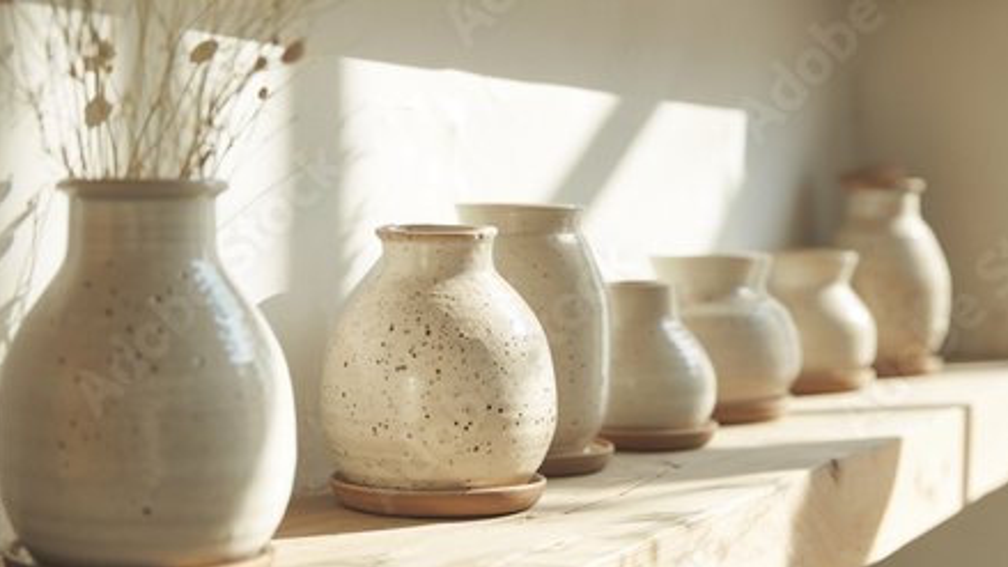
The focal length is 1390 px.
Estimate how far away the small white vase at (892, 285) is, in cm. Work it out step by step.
Endpoints: (869, 168), (925, 373)
Physical size ≈ 31.3 cm
Size in pixels = sqrt((925 - 869)^2 + (373 - 168)^2) = 213 px
Depth = focal length * physical size / size in pixels = 1390 * 31.3 / 213 = 204.3 cm
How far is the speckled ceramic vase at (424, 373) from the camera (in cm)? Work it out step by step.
Endpoints: (437, 224), (437, 488)
Physical size ≈ 20.8 cm
Size in pixels = 488 - 224 = 264 px
Depth = focal length * physical size / size in pixels = 1390 * 20.8 / 264 = 109.5 cm
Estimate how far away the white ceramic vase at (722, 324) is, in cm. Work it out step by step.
Endpoints: (707, 254), (775, 418)
Physical size ≈ 20.7 cm
Size in pixels = sqrt((775 - 707)^2 + (418 - 254)^2) = 178 px
Depth = focal length * physical size / size in pixels = 1390 * 20.7 / 178 = 161.6 cm
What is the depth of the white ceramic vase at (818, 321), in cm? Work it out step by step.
Endpoints: (809, 248), (843, 391)
Physical size ≈ 19.6 cm
Size in pixels = sqrt((843 - 809)^2 + (391 - 248)^2) = 147 px
Depth = focal length * physical size / size in pixels = 1390 * 19.6 / 147 = 185.3 cm
